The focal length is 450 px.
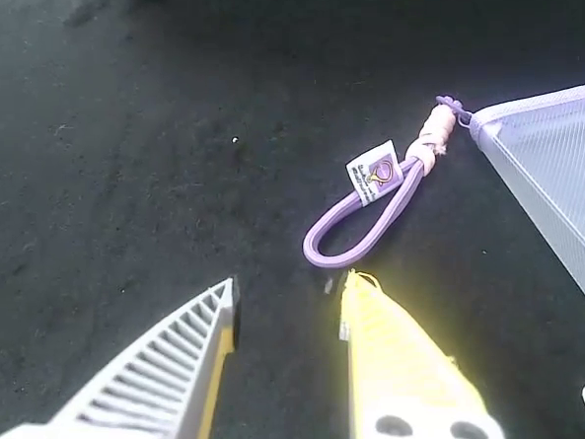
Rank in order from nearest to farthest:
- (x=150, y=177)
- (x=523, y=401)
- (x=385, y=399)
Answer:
1. (x=385, y=399)
2. (x=523, y=401)
3. (x=150, y=177)

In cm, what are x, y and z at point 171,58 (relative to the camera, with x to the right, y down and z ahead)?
(-9.8, -12.9, 36.0)

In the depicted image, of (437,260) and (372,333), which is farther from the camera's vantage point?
(437,260)

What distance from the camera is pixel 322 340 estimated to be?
0.22 meters

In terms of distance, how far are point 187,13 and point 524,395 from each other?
37.4cm

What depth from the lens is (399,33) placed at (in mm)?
335

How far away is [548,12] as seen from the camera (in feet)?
1.05

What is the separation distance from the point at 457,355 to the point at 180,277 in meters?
0.15

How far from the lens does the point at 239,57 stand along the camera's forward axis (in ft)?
1.15

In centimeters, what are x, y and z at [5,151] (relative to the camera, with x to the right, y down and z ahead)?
(-20.7, -4.9, 32.3)

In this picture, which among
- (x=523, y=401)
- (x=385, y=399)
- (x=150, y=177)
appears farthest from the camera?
(x=150, y=177)

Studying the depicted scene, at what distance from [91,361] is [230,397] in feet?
0.25

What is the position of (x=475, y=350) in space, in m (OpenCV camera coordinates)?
(0.082, 0.059, 0.204)

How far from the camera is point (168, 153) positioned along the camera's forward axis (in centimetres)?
30.3

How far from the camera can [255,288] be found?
23.7cm

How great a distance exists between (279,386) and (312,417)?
2.0cm

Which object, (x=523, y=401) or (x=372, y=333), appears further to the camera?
(x=523, y=401)

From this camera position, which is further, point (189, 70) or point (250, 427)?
point (189, 70)

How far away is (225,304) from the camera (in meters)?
0.12

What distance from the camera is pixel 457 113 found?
0.27m

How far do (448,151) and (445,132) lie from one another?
14mm

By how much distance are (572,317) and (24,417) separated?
261 millimetres

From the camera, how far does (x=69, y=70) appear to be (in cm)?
36.3
